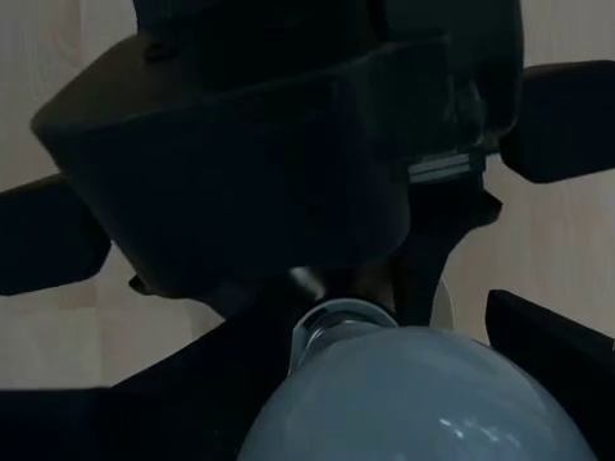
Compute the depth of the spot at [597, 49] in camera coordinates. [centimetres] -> 20.7 centimetres.
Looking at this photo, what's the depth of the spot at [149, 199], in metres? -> 0.069 metres.
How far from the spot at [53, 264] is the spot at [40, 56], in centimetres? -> 14.4 centimetres.
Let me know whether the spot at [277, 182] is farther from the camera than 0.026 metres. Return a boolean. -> True
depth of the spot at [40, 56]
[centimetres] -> 21.4 centimetres.
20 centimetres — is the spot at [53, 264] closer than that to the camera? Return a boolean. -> True
